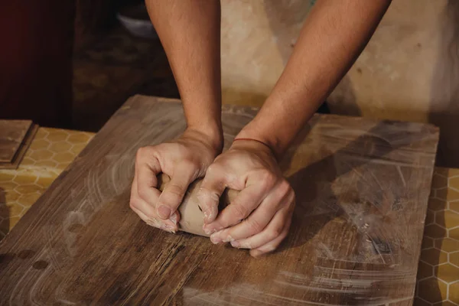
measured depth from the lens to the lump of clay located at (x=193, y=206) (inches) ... 43.4
